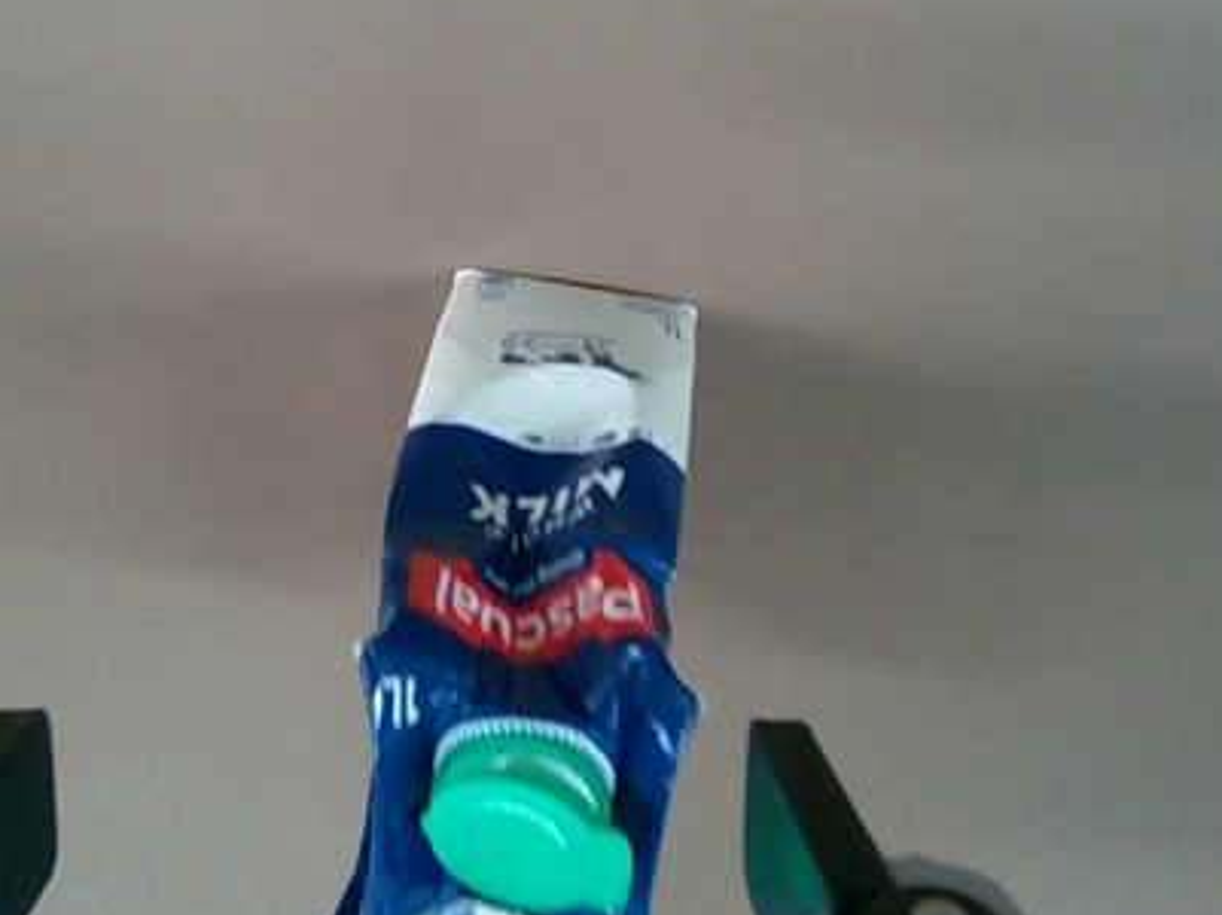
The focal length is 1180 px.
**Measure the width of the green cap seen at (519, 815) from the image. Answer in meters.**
0.030 meters wide.

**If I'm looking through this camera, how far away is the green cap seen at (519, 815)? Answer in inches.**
7.4 inches or so.

